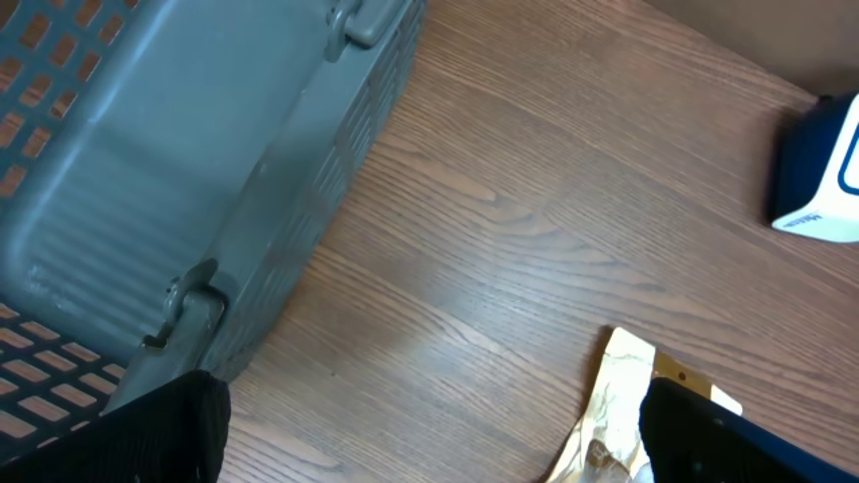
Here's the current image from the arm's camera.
Laterally, the basket located at (160,160) lies away from the gripper tips by 25 cm to the left.
Ignoring sideways offset, the basket located at (160,160) is ahead of the fingertips along the approach axis by 32 cm.
